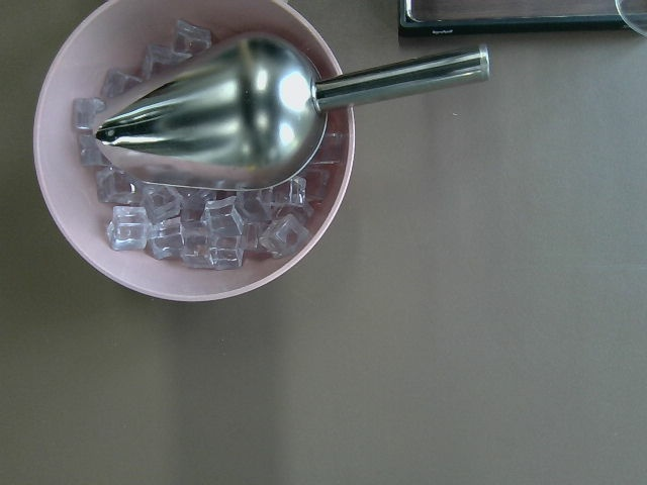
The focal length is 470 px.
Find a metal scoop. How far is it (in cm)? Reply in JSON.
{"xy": [233, 120], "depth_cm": 27.2}
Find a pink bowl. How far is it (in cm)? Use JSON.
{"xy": [111, 39], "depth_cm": 30.9}
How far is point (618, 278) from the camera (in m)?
0.37
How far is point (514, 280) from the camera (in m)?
0.37
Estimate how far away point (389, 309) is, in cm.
37.8
